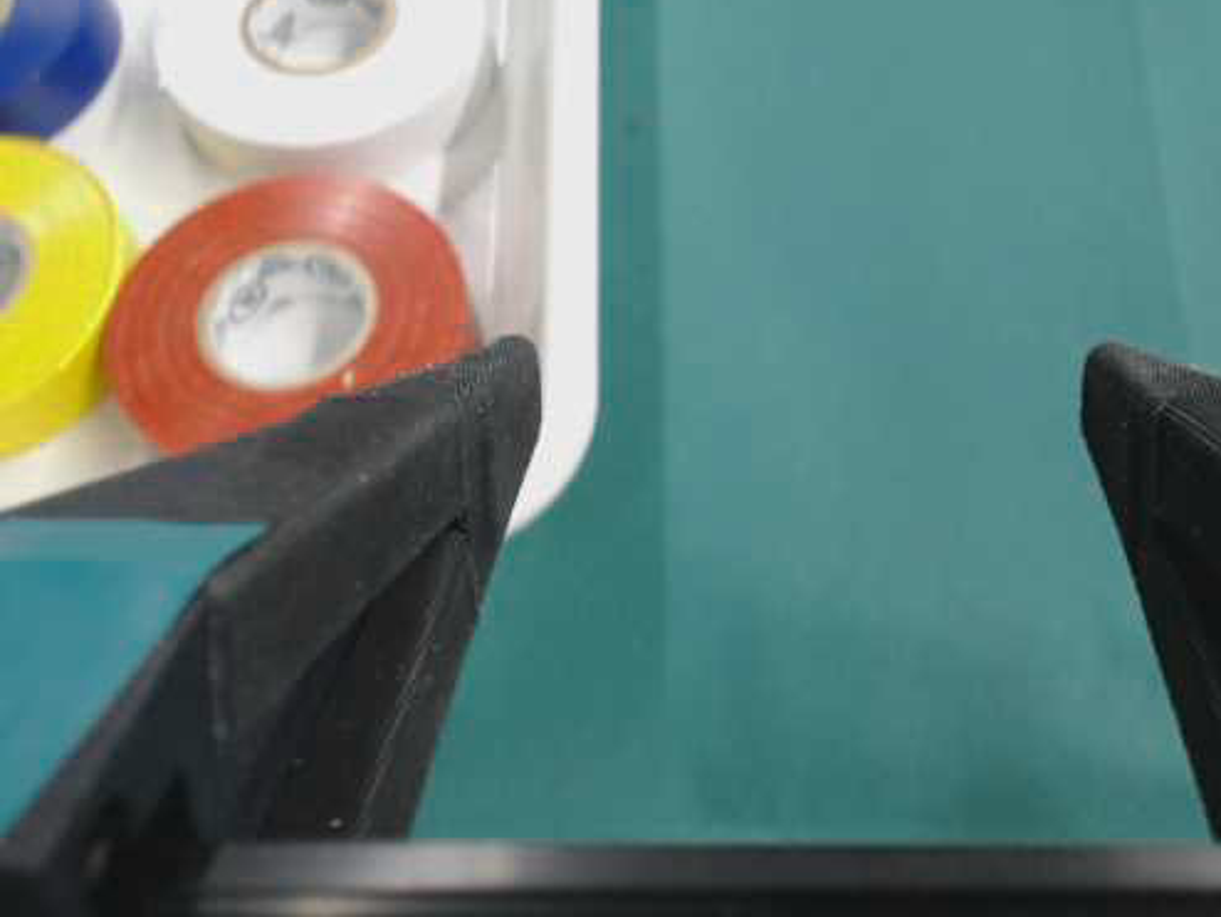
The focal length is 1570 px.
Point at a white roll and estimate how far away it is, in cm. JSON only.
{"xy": [322, 45], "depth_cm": 39.0}
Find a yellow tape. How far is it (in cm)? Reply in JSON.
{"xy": [67, 250], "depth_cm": 33.3}
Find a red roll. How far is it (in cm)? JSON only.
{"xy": [305, 287], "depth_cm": 34.5}
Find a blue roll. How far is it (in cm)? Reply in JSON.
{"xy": [58, 13], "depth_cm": 37.0}
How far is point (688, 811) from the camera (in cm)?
29.0
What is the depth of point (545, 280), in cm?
30.8
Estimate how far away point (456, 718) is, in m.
0.299
